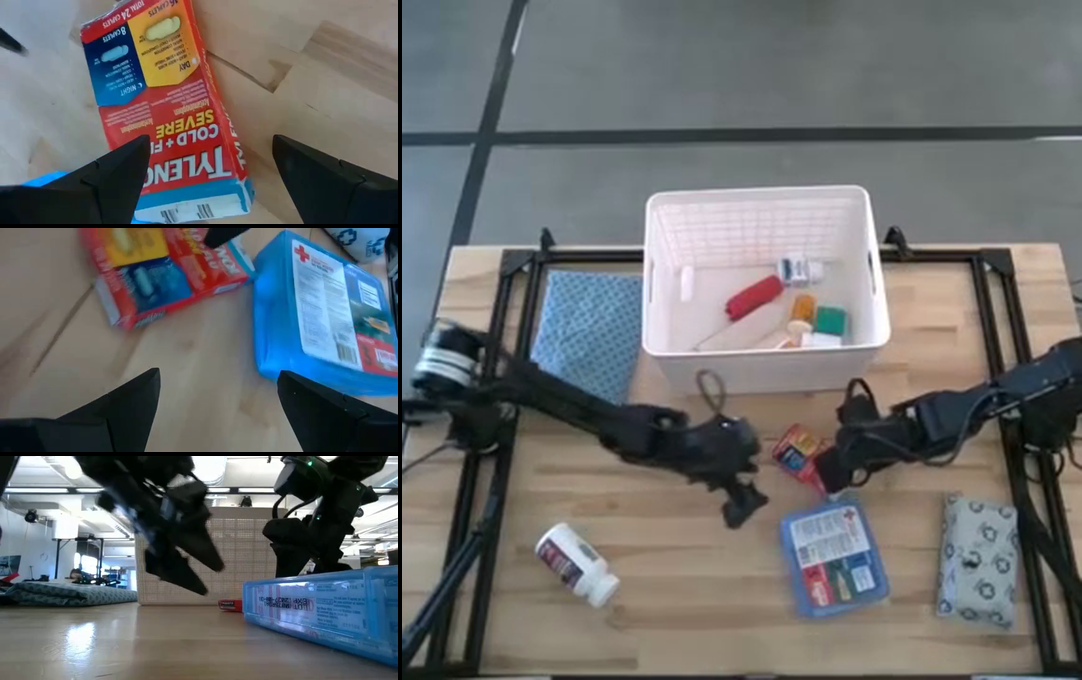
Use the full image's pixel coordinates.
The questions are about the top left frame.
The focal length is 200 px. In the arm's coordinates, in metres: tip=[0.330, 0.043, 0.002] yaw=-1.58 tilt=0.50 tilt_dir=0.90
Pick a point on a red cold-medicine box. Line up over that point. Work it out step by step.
Red cold-medicine box: pixel (168, 106)
Going straight down, the gripper lands at: (217, 147)
Offset right in the image ≈ -0.025 m
Offset up in the image ≈ 0.022 m
Image right, in the arm's axes = (cos(yaw), sin(yaw)) = (cos(-1.58), sin(-1.58)) = (-0.009, -1.000)
Image up, in the arm's axes = (-sin(yaw), cos(yaw)) = (1.000, -0.009)
Move = offset right × image right + offset up × image up = -0.025 × (-0.009, -1.000) + 0.022 × (1.000, -0.009) = (0.022, 0.025) m
Goal = tip + move = (0.330, 0.043) + (0.022, 0.025) = (0.352, 0.068) m
Length of the move = √(0.022² + 0.025²) = 0.033 m
Lined up to begin with (within 0.02 m)? 0.033 ≥ 0.02, so no
